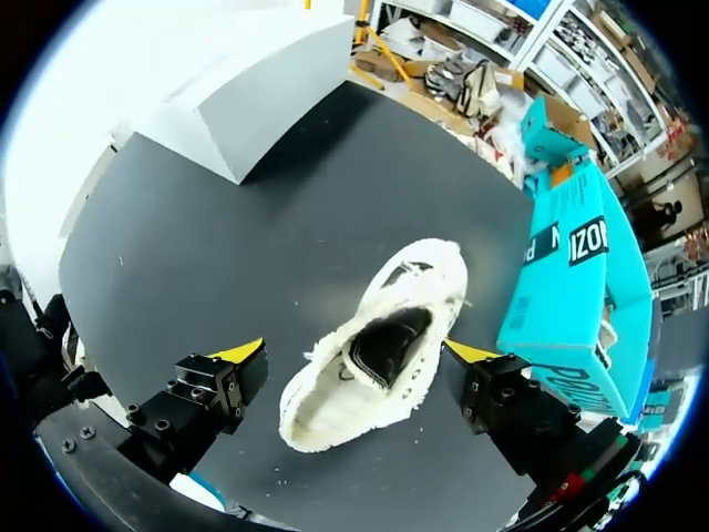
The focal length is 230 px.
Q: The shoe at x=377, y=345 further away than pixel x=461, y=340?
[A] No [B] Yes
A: A
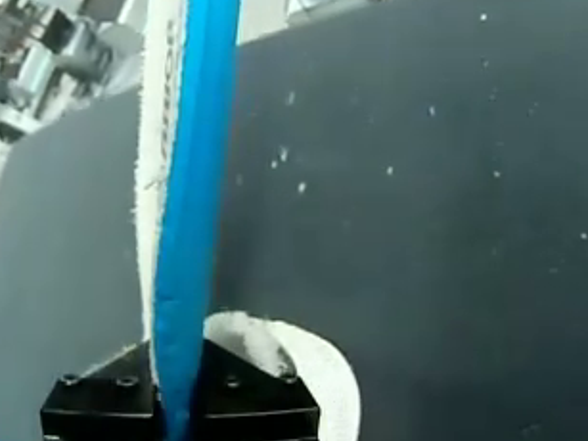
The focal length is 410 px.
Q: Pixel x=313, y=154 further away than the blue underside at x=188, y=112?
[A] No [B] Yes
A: B
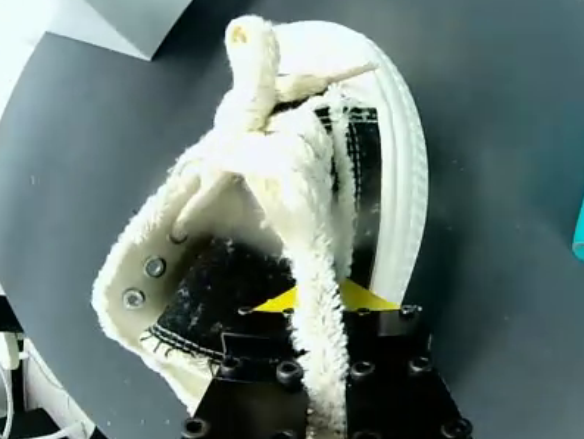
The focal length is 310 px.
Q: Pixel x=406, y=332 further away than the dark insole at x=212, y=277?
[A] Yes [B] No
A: B
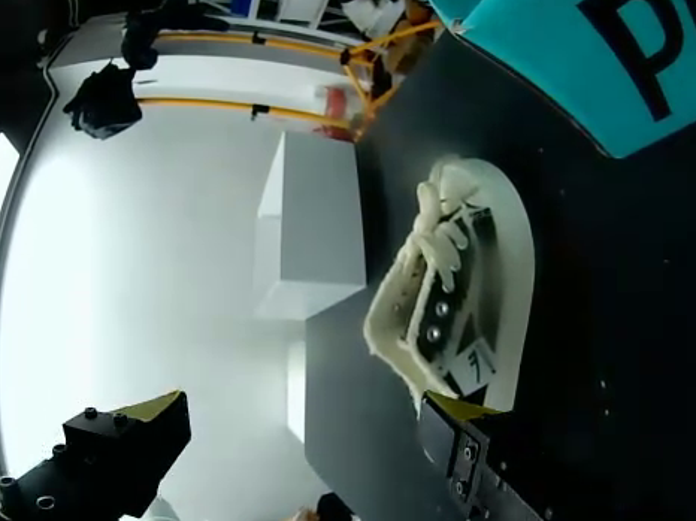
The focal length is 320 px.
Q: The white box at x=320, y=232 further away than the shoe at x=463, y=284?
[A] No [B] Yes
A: B
